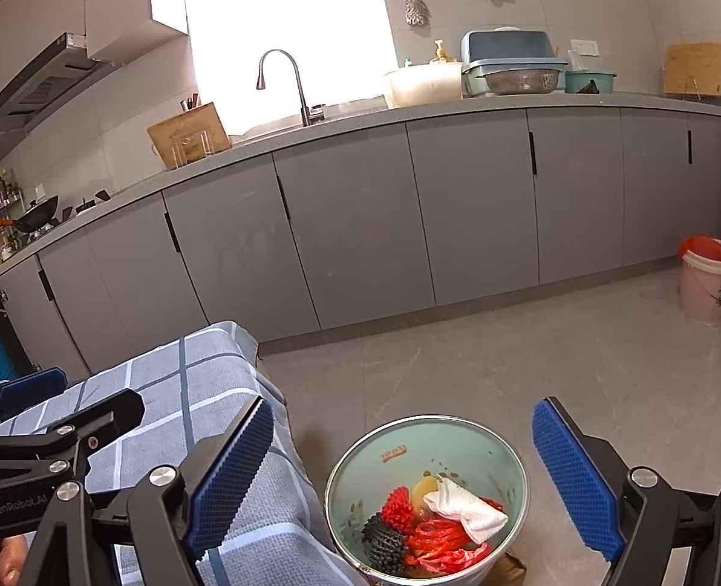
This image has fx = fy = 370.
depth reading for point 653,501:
55 mm
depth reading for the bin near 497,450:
388 mm
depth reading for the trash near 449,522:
362 mm
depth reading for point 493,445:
390 mm
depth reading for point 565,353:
1029 mm
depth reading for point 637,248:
1215 mm
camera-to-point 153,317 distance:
1339 mm
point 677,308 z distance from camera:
1026 mm
